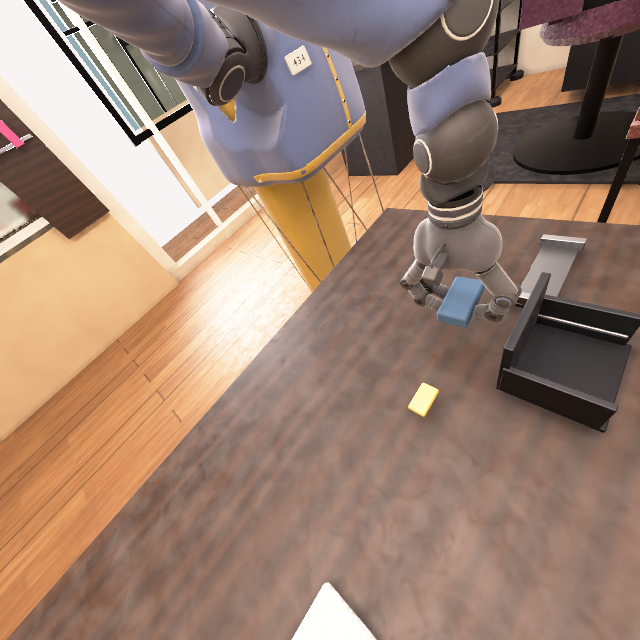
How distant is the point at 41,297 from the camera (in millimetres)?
2085

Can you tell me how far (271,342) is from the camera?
0.702 metres

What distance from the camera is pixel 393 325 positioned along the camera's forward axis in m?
0.604

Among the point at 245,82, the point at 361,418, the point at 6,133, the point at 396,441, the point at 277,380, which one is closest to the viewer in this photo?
the point at 396,441

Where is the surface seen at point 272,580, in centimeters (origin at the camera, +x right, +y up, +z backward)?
(-6.7, -36.9, -40.2)

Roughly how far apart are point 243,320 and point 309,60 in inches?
62.08

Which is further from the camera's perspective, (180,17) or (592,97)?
(592,97)

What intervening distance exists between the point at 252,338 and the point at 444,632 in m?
1.703

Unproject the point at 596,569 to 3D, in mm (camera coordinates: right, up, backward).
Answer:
(299, -270, -307)

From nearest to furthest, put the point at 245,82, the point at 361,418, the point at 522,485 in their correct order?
the point at 522,485 → the point at 361,418 → the point at 245,82

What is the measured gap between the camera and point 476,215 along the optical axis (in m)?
0.329

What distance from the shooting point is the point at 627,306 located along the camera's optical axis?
1.518 feet

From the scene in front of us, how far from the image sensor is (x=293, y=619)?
14.51 inches

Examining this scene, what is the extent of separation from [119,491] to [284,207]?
1.691m

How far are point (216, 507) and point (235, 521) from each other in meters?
0.049

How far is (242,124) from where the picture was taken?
0.844 m

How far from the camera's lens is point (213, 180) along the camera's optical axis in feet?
10.597

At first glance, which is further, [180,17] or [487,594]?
[180,17]

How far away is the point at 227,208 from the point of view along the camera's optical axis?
3.603m

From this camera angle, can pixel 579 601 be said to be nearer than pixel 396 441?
Yes

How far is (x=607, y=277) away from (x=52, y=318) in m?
3.047

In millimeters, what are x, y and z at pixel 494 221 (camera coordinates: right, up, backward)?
(425, 240, -691)

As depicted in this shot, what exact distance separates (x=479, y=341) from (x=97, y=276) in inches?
108.74
